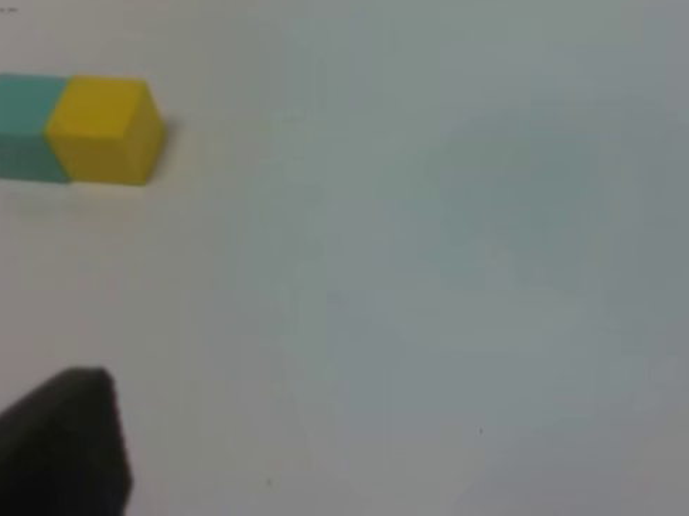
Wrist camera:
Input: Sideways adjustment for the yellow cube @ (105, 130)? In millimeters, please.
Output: Left by 167 mm.
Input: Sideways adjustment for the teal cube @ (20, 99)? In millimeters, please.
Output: Left by 216 mm.
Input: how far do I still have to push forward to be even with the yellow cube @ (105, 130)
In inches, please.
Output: About 11.9 in.
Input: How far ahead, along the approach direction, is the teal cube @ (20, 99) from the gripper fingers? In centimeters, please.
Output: About 32.3 cm.
